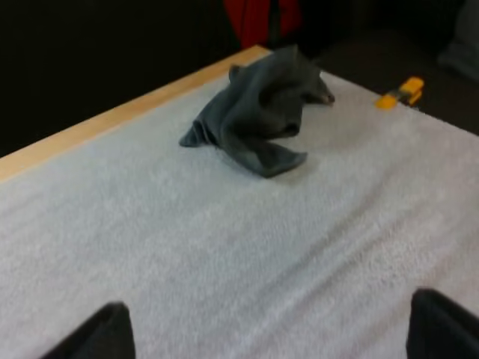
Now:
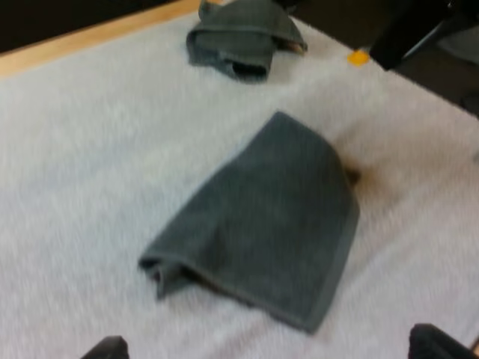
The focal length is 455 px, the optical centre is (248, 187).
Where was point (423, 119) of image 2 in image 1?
[459, 157]
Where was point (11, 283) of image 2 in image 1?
out of view
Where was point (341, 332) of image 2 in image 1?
out of view
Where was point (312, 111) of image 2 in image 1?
[345, 159]
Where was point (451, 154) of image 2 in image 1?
out of view
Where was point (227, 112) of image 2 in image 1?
hidden
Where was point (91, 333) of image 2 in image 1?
out of view
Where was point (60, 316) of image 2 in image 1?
out of view
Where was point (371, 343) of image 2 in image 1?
out of view
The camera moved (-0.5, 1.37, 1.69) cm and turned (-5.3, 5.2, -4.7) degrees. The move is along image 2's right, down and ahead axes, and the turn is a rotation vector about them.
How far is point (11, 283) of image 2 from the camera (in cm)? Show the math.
Same point in image 1: out of view, so can't triangulate
Depth by eye: about 40.1 cm
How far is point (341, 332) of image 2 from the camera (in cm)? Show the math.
Same point in image 1: out of view, so can't triangulate
Depth by eye: about 39.6 cm
